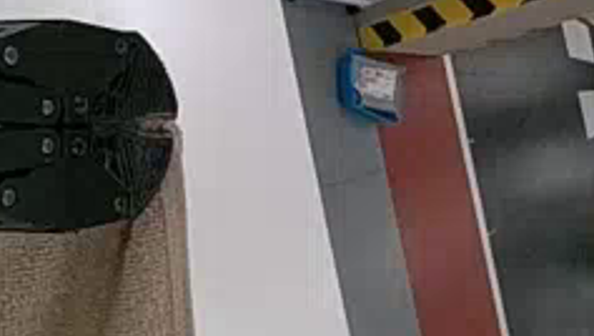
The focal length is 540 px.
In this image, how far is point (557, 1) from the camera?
6.161 ft

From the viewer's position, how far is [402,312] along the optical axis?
2.080 metres

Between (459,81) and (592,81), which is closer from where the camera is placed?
(459,81)

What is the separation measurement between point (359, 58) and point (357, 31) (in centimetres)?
23.2

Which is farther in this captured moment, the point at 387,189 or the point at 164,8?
the point at 387,189

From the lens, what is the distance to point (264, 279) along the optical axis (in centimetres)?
41.6

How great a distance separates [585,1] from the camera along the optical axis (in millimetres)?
1945

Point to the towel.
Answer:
(61,327)

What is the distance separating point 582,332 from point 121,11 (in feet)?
15.549

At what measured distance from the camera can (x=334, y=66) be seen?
6.461 feet

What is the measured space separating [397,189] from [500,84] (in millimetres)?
1813

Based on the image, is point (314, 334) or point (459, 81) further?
point (459, 81)

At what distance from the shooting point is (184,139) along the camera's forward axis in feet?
1.256

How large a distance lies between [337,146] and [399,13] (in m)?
0.574

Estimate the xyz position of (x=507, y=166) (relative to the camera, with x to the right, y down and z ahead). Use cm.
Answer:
(136.7, -0.6, 340.8)

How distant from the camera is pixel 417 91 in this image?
2.491 metres

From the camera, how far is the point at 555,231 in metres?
4.054

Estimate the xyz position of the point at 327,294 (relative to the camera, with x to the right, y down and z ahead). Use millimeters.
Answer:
(26, 105, 461)
